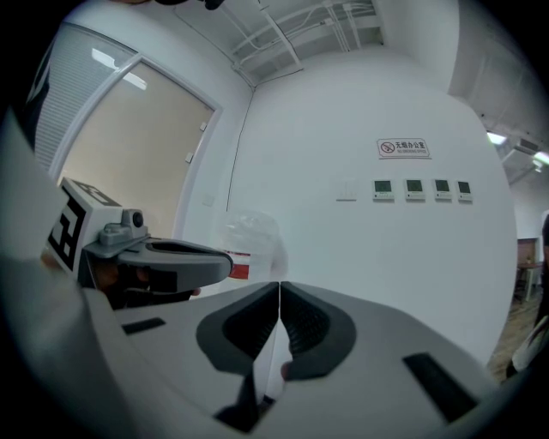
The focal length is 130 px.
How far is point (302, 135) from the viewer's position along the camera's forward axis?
2.250 ft

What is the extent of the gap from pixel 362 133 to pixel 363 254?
0.57 metres

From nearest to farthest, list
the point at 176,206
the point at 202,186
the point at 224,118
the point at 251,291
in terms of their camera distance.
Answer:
the point at 251,291
the point at 176,206
the point at 202,186
the point at 224,118

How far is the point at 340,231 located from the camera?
486mm

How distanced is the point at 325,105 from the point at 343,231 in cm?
81.0

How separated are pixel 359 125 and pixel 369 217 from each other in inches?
19.03

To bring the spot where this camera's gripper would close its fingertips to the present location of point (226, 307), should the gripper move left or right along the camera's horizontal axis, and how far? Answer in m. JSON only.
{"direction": "left", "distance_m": 0.020}

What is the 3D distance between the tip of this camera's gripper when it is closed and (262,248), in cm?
36.3

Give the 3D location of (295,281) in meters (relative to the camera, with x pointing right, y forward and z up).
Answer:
(0.083, 0.534, -0.275)

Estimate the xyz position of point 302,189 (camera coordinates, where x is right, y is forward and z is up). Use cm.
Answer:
(12.5, 61.2, 14.3)

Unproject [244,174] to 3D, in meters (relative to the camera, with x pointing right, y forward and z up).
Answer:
(-0.231, 0.877, 0.320)

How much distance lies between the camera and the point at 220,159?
3.255ft

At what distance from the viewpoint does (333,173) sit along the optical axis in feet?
1.79

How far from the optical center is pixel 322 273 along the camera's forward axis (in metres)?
0.49

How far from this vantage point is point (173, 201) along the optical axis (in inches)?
30.13

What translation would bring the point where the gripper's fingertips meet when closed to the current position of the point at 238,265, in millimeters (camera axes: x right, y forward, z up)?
(-129, 325, -110)

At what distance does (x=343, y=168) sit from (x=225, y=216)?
541 mm

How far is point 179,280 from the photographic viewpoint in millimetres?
78

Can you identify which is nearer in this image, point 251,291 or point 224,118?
point 251,291

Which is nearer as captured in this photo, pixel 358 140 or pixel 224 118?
pixel 358 140

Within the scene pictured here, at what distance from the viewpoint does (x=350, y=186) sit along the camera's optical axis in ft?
1.62

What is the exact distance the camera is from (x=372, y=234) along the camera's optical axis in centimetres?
41.7

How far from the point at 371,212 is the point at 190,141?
126.4 cm

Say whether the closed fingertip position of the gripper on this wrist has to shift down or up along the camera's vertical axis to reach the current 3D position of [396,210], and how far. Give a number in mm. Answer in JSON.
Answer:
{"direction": "up", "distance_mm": 86}

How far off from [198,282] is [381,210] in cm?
57.1

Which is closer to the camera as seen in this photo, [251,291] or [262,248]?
[251,291]

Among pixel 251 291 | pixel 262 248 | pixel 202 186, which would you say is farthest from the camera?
pixel 202 186
